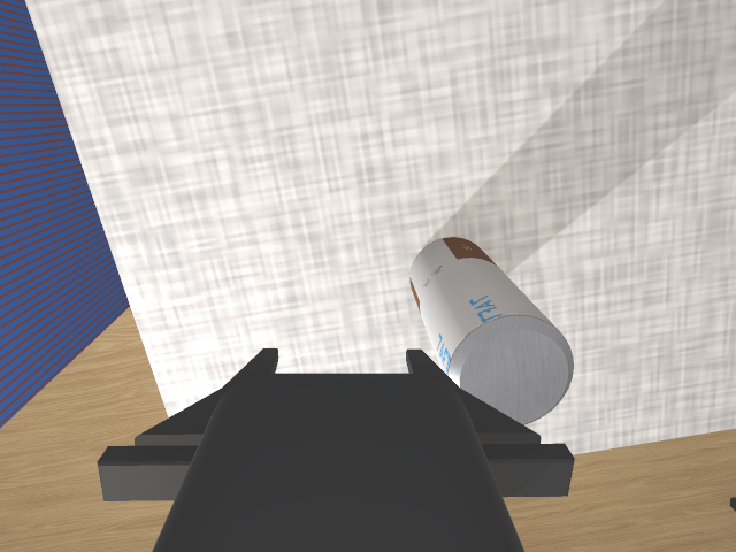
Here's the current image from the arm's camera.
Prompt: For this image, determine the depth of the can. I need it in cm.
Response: 19.8 cm

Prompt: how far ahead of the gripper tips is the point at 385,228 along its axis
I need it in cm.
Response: 17.0 cm

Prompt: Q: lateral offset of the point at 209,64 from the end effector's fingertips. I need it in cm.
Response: left: 7.5 cm

